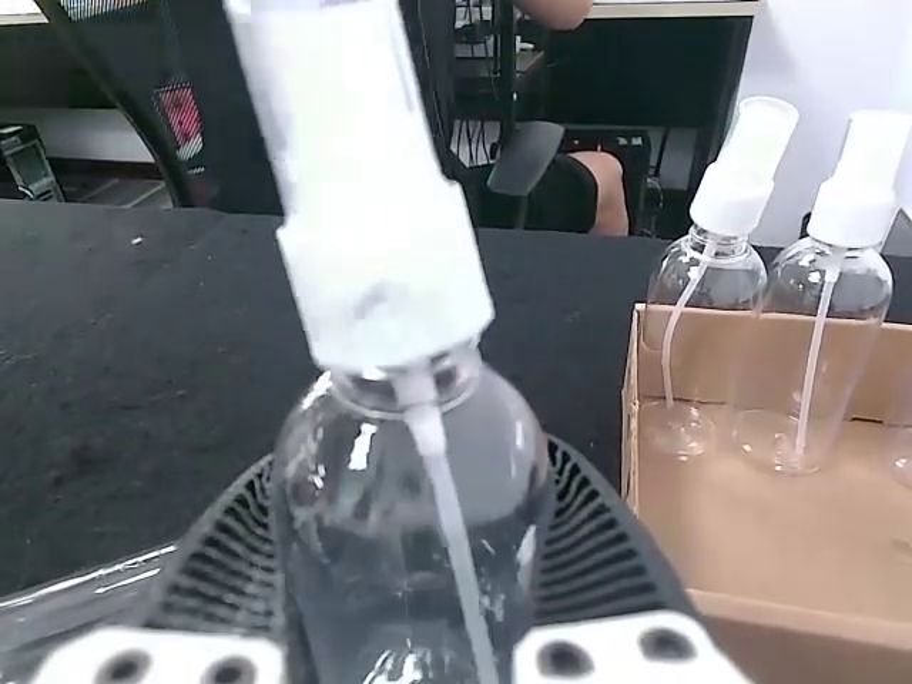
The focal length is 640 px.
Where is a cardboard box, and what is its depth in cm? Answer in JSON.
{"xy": [793, 566], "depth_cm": 28.4}
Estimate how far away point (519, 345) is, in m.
0.398
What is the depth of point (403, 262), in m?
0.085
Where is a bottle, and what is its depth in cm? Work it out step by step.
Position in the image: (710, 270)
Endpoints: (663, 257), (763, 291)
Size in the image = sqrt((763 - 663)**2 + (291 - 257)**2) = 106 px
Actual size ~ 4.5 cm
Depth = focal length * actual size / size in the image = 640 * 4.5 / 106 = 27.2 cm
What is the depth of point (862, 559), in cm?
28.5
